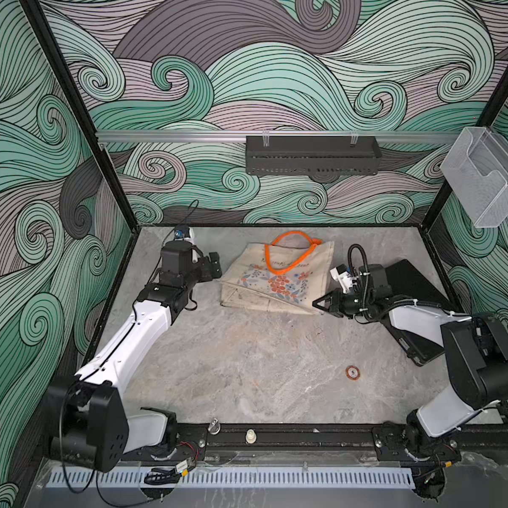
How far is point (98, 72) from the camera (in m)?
0.844
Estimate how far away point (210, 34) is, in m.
0.784
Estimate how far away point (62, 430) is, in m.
0.408
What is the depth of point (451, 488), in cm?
69.6
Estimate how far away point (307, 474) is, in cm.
71.2
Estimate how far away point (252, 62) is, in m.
0.832
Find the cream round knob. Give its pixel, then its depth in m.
(251, 437), 0.726 m
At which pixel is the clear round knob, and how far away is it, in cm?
(215, 428), 75.2 cm
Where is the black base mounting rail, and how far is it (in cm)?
(202, 438), 75.5 cm
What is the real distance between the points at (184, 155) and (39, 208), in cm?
45.7
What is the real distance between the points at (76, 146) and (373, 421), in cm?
112.9
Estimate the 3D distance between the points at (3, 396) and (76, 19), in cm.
88.5
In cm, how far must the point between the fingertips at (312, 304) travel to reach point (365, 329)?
19.8
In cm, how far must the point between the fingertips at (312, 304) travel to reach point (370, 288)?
20.6
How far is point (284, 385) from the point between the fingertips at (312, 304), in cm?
23.7
